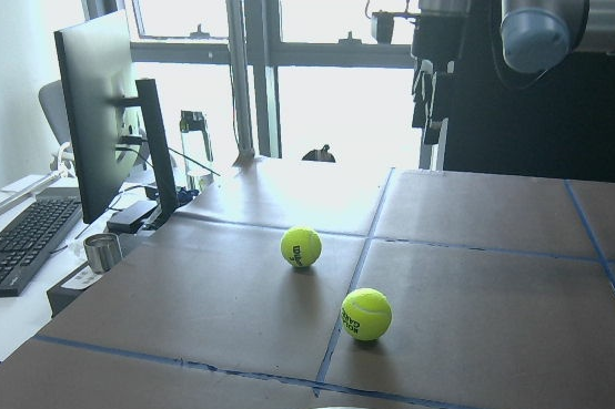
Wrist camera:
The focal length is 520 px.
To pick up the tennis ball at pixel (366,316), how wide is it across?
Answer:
66 mm
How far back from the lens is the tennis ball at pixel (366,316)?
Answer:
670 mm
